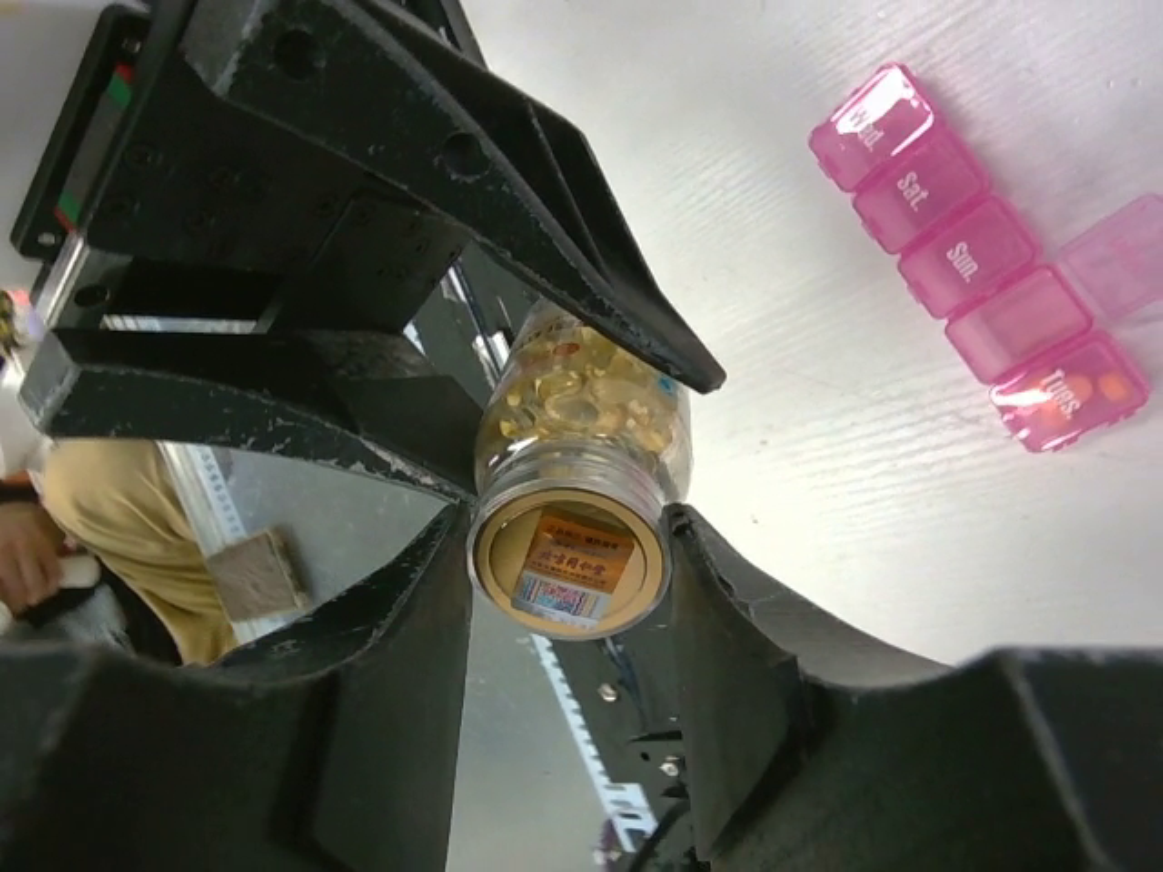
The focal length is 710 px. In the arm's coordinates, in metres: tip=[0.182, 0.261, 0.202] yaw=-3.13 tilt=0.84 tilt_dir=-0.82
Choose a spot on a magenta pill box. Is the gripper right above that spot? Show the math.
Magenta pill box: pixel (964, 255)
Where the gripper would land: (851, 370)
Offset right in the picture ≈ 0.040 m
Offset up in the picture ≈ 0.050 m
Picture right, in the arm's axes = (cos(yaw), sin(yaw)) = (cos(-3.13), sin(-3.13)) = (-1.000, -0.012)
Picture up, in the arm's axes = (-sin(yaw), cos(yaw)) = (0.012, -1.000)
Move = offset right × picture right + offset up × picture up = 0.040 × (-1.000, -0.012) + 0.050 × (0.012, -1.000) = (-0.039, -0.050) m
New position = tip + move = (0.182, 0.261) + (-0.039, -0.050) = (0.143, 0.211) m
Length of the move = √((-0.039)² + (-0.050)²) = 0.063 m
Lined up (within 0.02 m)? 0.063 ≥ 0.02, so no
